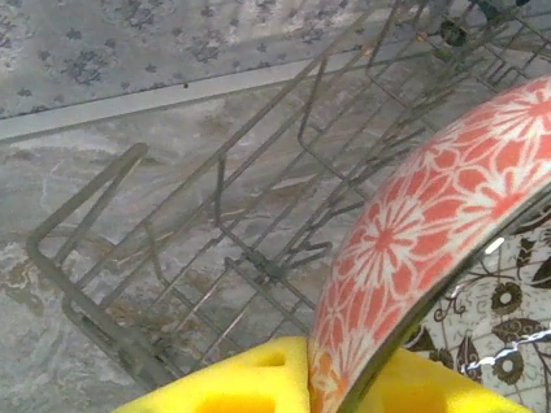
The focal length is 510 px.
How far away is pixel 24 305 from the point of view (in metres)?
0.428

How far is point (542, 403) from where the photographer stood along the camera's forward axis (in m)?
0.129

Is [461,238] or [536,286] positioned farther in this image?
[536,286]

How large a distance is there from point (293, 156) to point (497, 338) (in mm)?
387

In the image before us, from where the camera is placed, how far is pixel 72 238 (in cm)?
44.2

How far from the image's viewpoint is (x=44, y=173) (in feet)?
1.546

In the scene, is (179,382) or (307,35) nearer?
(179,382)

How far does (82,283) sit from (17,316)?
0.076 m

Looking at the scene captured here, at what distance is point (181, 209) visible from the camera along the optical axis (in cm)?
47.4

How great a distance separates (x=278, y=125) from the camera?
20.39 inches

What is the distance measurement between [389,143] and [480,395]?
47.1cm

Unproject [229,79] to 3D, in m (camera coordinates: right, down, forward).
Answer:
(-0.049, -0.136, 0.543)

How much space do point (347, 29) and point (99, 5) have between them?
25.2cm

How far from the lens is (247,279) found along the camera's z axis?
1.476 ft

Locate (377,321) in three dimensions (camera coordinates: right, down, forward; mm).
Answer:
(13, 14, 64)

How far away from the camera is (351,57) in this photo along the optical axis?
569mm

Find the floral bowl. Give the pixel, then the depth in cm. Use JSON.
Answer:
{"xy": [502, 198], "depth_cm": 5.9}

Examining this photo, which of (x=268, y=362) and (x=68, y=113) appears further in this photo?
(x=68, y=113)
